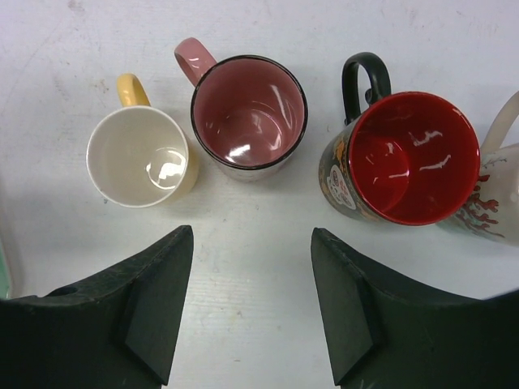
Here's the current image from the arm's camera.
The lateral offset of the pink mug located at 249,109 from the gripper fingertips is 6 mm to the left.
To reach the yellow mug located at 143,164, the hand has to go left.
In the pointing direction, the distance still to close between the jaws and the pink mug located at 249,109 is 202 mm.
